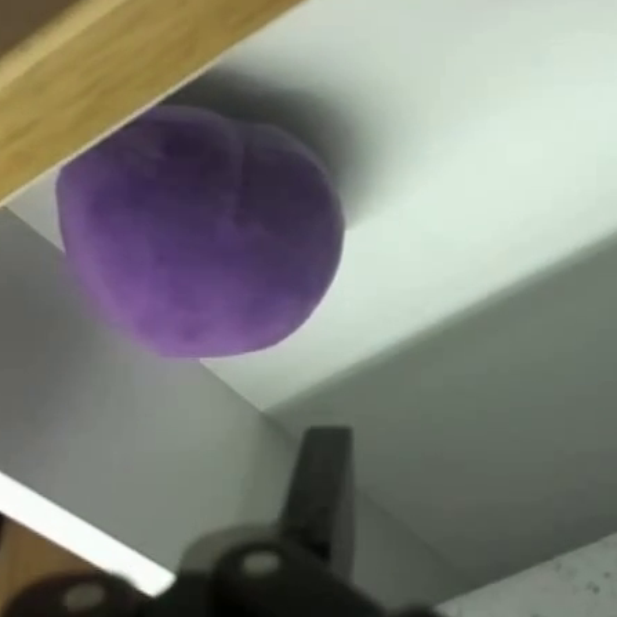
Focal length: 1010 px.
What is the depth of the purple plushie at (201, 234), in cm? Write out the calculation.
Real size: about 7.1 cm
Edge pixels: (98, 303), (315, 158)
Apparent size = sqrt((315 - 98)^2 + (303 - 158)^2) = 261 px
Depth = focal length * real size / apparent size = 1010 * 7.1 / 261 = 27.5 cm
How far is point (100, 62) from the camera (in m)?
0.153
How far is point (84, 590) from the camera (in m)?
0.108
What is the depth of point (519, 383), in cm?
40.1
